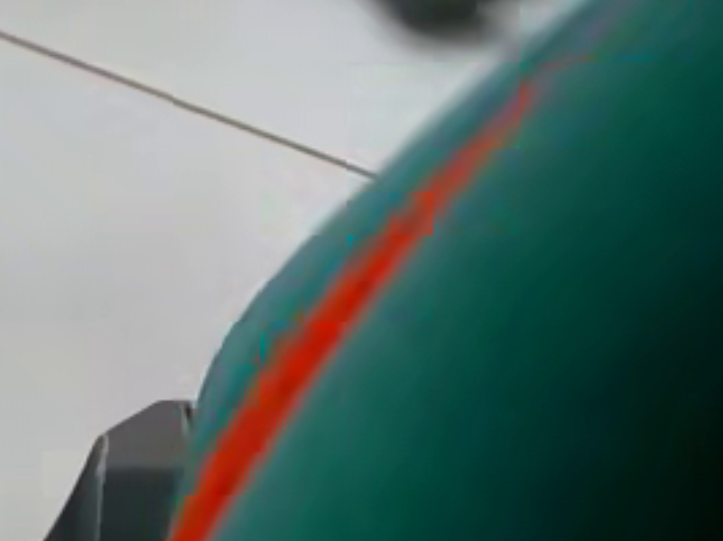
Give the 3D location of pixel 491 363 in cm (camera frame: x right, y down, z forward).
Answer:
(0.7, 0.5, 5.9)

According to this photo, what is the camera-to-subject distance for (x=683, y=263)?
59 mm

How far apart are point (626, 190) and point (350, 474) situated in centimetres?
2.1

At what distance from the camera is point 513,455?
0.06m

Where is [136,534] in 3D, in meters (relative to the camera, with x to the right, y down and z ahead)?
(-0.015, 0.018, 0.070)

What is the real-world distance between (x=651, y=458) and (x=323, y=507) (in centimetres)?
1.7

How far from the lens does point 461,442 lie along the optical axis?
0.192 ft

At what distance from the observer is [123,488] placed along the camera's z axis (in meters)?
0.07

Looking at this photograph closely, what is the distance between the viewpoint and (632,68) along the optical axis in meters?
0.06

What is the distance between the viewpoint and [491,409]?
0.192ft

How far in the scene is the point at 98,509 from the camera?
7.3cm

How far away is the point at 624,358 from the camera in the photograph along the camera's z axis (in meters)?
0.06

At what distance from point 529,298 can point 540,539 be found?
0.51 inches

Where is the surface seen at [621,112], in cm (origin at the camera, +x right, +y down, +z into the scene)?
(1.3, -0.8, 5.9)

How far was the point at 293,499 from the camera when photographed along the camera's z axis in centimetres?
6.0
